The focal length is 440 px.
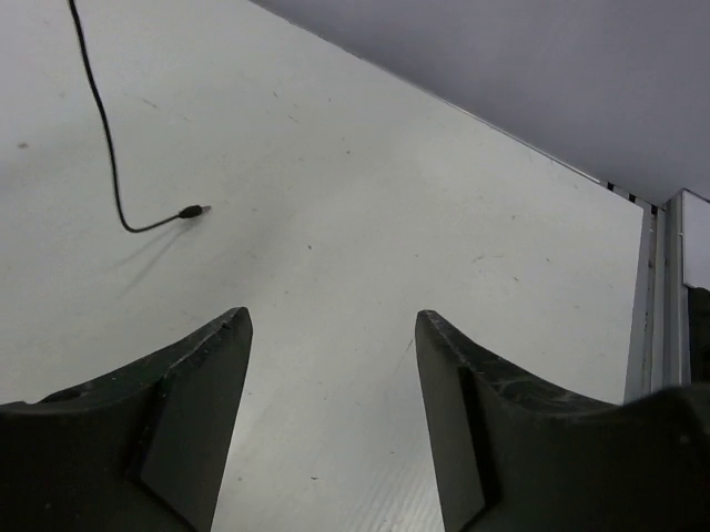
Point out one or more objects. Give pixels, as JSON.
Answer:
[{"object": "cord", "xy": [109, 144]}]

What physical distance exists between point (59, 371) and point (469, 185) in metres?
0.378

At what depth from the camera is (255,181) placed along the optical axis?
367 mm

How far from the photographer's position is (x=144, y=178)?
33.8 centimetres

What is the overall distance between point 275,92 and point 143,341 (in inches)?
12.36

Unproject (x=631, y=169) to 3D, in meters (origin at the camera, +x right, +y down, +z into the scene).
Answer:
(0.360, -0.128, 0.544)

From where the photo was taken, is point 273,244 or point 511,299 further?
point 511,299

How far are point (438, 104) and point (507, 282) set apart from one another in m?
0.276

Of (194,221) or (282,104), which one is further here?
(282,104)

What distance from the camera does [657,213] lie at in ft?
1.780

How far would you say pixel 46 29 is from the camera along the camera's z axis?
43.0 centimetres

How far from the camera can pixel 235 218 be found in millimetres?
335

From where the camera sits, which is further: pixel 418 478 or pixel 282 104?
pixel 282 104

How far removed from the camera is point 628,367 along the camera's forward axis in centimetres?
34.3

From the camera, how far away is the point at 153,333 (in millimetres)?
261

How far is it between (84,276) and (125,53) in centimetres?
28.6

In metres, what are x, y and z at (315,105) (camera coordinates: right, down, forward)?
(-0.033, -0.176, 0.465)

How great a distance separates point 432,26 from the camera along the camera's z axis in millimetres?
560
